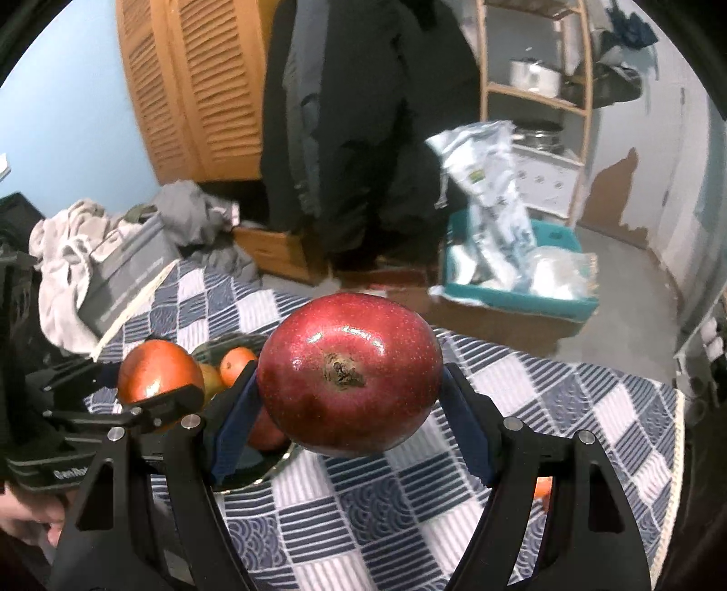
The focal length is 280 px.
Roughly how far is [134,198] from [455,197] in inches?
48.70

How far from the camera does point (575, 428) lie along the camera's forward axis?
10.21 inches

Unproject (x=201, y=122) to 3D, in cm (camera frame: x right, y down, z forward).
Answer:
(-48.2, -54.9, 68.0)

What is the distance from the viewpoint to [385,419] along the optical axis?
0.295ft

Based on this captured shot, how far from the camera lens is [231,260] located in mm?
959

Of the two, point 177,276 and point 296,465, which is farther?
point 177,276

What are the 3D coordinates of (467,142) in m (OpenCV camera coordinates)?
(0.214, -0.280, 0.433)

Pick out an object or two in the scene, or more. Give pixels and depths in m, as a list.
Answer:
- wooden shelf (539, 98): 0.440 m
- red pomegranate (348, 380): 0.090 m
- grey box (122, 277): 0.498 m
- checkered tablecloth (408, 509): 0.239 m
- teal bin (517, 273): 0.510 m

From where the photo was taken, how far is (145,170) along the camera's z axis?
898 millimetres

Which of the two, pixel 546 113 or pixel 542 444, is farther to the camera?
pixel 546 113

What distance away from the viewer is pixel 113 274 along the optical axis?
1.547 ft

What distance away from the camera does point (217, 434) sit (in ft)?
0.23

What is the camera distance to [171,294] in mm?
528

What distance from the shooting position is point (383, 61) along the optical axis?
15.77 inches

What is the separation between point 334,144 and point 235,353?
40.9 centimetres

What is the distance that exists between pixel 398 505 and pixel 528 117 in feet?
3.46

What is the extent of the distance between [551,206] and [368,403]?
0.77 metres

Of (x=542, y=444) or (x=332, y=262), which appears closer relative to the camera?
(x=542, y=444)
